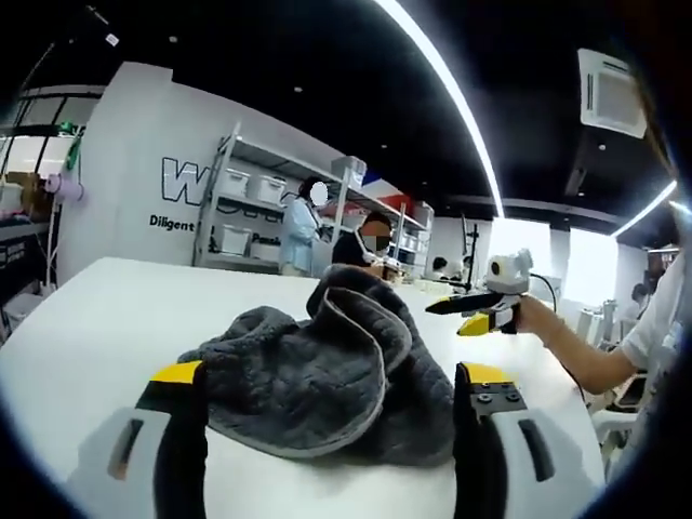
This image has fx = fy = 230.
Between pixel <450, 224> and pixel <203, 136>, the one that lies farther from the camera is pixel <450, 224>.
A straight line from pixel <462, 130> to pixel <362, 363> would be 3.6 m long.
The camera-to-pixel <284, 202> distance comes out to 3.0 m.
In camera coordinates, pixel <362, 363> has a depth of 0.2 m.
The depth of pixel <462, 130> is 2.6 m.
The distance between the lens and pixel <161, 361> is 0.2 m.
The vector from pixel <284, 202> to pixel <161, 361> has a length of 3.0 m.
